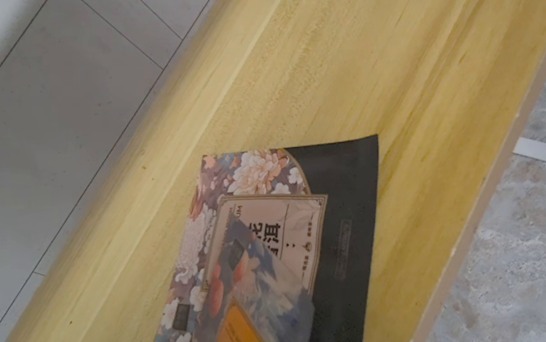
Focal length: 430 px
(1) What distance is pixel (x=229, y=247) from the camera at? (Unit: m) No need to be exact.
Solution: 0.16
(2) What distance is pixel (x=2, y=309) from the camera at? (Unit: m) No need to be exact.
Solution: 0.45
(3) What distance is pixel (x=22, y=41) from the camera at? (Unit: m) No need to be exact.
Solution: 0.39
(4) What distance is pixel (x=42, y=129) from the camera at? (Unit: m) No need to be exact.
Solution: 0.42
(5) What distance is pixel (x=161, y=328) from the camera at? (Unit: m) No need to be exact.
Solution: 0.17
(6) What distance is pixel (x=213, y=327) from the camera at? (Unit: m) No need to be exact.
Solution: 0.14
